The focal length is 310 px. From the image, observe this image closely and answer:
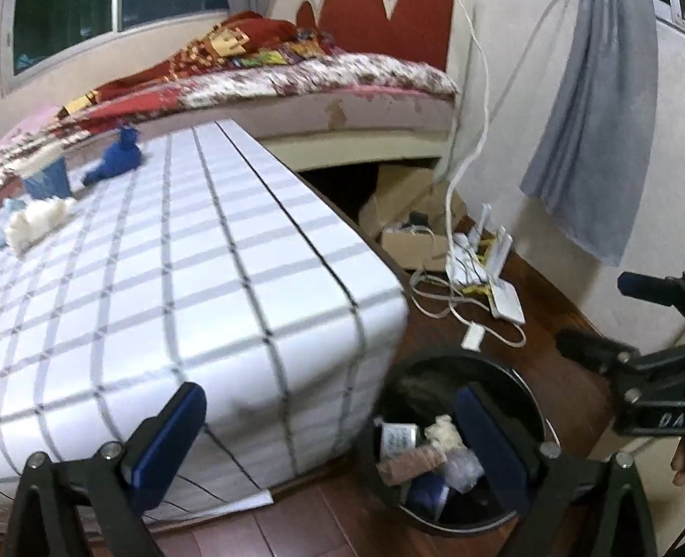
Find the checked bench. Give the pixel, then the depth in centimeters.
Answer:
(186,281), 16.6 centimeters

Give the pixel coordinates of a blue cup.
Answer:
(46, 181)

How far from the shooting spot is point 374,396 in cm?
23.1

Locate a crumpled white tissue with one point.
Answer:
(36, 218)

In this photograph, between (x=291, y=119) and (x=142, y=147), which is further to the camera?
(x=291, y=119)

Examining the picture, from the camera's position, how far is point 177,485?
0.179 m

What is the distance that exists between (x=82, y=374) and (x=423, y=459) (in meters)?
0.394

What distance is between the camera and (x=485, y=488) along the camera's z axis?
35.5 centimetres

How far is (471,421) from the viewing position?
8.9cm

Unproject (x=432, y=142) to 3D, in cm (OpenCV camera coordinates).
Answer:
(29.7, -44.7, 90.9)

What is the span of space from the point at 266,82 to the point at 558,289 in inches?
37.54

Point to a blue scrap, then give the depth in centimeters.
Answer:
(116, 158), 30.4 centimeters

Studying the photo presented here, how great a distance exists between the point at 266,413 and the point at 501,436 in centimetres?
12.9

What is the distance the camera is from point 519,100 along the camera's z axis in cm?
67.8

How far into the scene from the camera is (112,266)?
17.6cm

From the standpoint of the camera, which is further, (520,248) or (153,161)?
(520,248)

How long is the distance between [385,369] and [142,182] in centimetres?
32.7

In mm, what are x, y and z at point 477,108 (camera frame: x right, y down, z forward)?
(441, -556, 820)

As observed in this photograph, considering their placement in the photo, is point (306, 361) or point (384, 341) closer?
point (306, 361)

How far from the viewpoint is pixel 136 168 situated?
0.336 metres

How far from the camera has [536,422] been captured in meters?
0.306
